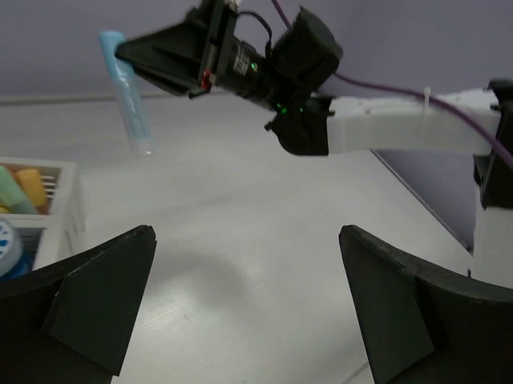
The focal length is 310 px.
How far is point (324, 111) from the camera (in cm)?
38.3
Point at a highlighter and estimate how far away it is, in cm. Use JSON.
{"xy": [122, 74], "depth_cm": 28.9}
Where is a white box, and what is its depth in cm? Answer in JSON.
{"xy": [52, 236], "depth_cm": 33.1}
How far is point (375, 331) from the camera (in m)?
0.107
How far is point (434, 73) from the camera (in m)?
0.790
